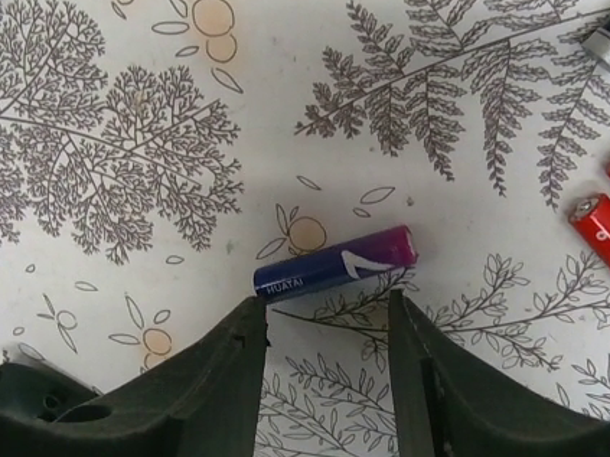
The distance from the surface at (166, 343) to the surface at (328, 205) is 7 cm.
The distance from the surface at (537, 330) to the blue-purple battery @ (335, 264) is 5 cm.
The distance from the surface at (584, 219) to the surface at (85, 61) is 13 cm.
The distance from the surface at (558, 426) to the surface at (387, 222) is 8 cm.
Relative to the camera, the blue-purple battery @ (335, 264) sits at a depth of 14 cm.
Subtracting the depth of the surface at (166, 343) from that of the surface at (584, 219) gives -5 cm.
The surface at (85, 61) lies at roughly 15 cm from the camera.
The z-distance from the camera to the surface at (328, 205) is 15 cm.
